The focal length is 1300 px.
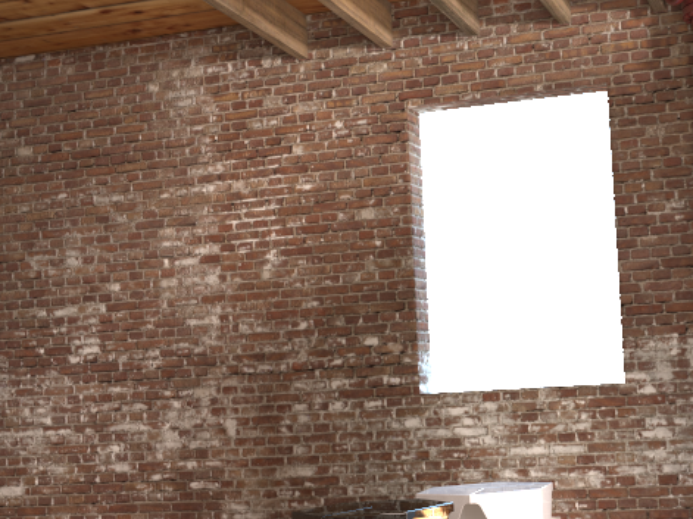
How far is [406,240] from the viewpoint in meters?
8.15

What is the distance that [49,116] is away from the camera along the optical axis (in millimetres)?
9286

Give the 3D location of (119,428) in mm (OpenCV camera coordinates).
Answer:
(-1476, 1122, 8878)

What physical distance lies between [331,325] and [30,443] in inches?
92.1

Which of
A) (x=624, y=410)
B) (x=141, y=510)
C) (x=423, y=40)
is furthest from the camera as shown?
(x=141, y=510)

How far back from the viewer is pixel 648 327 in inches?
295

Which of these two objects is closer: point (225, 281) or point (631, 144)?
point (631, 144)

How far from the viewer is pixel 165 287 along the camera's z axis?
882 centimetres

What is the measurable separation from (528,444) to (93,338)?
10.2 ft

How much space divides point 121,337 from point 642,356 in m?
3.52

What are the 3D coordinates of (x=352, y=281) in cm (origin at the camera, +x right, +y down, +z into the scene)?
(5, 14, 828)

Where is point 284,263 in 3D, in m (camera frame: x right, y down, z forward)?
(-0.39, 0.03, 8.48)

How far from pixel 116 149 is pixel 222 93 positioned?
2.82 ft

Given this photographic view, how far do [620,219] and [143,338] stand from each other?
3.30 metres

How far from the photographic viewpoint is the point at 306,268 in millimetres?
8410

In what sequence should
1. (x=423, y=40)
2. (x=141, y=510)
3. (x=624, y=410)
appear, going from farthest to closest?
(x=141, y=510)
(x=423, y=40)
(x=624, y=410)

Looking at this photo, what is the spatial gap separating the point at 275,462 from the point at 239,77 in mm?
2530

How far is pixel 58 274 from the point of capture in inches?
360

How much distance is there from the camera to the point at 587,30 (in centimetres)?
778

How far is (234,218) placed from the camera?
8.65 meters

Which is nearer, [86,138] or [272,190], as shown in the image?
[272,190]

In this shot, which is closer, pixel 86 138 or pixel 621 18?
pixel 621 18

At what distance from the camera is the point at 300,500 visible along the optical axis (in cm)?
831
